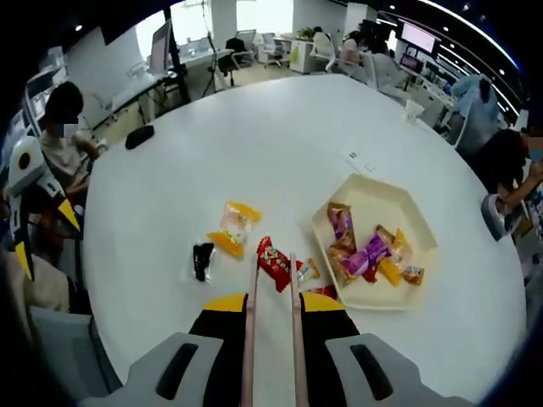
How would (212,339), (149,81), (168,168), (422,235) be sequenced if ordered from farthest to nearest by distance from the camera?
(149,81), (168,168), (422,235), (212,339)

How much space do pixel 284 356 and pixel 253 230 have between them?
0.566ft

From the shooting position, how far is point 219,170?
0.304m

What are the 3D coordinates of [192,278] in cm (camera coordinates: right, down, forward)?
(-10.8, 9.0, 20.5)

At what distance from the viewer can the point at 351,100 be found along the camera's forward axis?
0.504m

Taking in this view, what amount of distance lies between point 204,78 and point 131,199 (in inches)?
88.89

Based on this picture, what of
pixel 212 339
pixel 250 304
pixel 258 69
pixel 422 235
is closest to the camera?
pixel 212 339

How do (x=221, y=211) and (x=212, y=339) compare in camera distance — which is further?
(x=221, y=211)

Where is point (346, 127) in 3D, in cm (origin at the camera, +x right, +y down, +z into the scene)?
(18.2, -20.7, 39.4)

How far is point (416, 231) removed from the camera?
0.753 ft

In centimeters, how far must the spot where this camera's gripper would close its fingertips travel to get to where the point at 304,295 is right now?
3.4

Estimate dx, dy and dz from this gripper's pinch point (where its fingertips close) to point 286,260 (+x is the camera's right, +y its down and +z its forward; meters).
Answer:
(-0.001, -0.012, 0.020)

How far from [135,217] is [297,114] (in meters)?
0.437

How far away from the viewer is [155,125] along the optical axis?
0.416 m

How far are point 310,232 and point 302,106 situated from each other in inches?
15.08

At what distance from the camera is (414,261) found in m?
0.209

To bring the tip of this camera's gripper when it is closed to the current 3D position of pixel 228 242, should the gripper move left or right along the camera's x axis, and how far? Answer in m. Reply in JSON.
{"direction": "left", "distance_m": 0.068}

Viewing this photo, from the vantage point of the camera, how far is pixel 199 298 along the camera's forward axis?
193mm

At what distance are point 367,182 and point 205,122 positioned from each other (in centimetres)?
39.7

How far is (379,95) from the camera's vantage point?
592 millimetres

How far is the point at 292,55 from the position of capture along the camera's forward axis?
2687 mm

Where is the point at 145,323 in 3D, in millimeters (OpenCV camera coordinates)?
(-179, 158, 162)

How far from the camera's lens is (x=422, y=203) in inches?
10.84

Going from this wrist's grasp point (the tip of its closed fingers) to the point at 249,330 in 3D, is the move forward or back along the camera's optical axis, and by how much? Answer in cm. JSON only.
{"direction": "back", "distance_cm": 6.2}

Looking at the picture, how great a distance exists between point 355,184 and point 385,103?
1.947 ft

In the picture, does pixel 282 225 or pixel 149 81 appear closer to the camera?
pixel 282 225

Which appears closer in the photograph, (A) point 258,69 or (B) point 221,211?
(B) point 221,211
